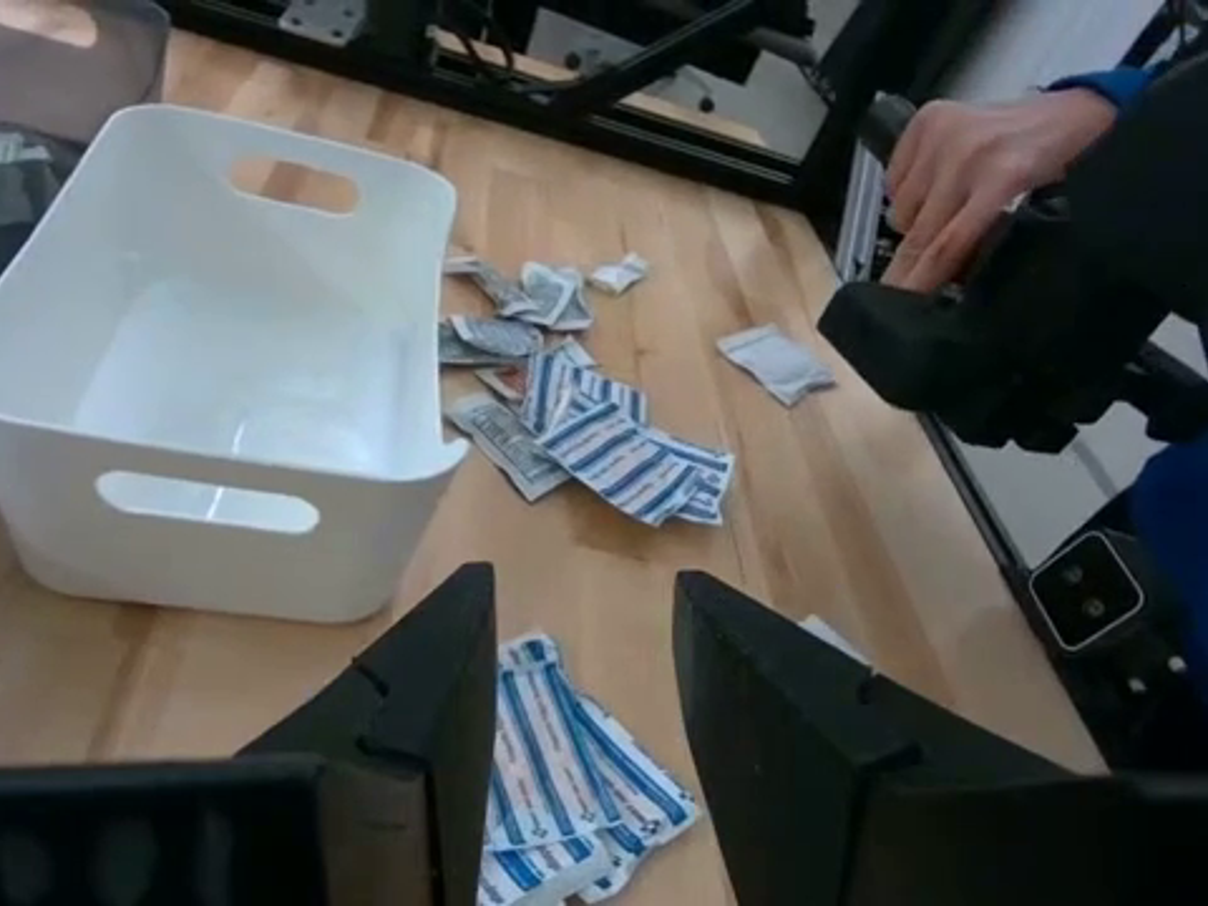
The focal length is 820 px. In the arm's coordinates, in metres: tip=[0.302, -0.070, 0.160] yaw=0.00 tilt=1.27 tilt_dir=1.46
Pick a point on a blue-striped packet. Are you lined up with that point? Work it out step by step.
Blue-striped packet: at (549, 806)
Going straight down, the gripper lands: below the picture
Error right in the picture ≈ 0.046 m
Error up in the picture ≈ 0.054 m
Picture right, in the arm's axes = (cos(yaw), sin(yaw)) = (cos(0.00), sin(0.00)) = (1.000, 0.000)
Picture up, in the arm's axes = (-sin(yaw), cos(yaw)) = (0.000, 1.000)
Move = error right × picture right + error up × picture up = 0.046 × (1.000, 0.000) + 0.054 × (0.000, 1.000) = (0.046, 0.054) m
Target = tip + move = (0.302, -0.070) + (0.046, 0.054) = (0.348, -0.016) m
Distance to move = √(0.046² + 0.054²) = 0.071 m
Lined up (within 0.02 m)? 0.071 ≥ 0.02, so no
